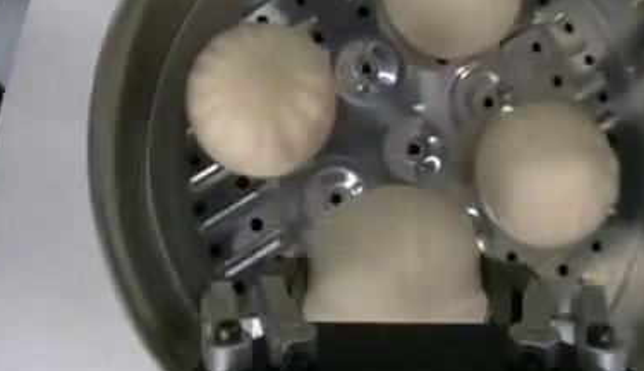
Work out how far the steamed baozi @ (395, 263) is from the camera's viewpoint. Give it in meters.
~0.221 m.
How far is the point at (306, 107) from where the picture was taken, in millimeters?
~270 mm.
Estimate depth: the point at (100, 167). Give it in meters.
~0.232 m.
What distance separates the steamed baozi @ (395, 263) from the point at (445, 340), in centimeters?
~6.4 cm.
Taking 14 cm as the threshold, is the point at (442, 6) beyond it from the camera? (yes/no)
Yes.
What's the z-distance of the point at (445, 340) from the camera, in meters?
~0.159 m.
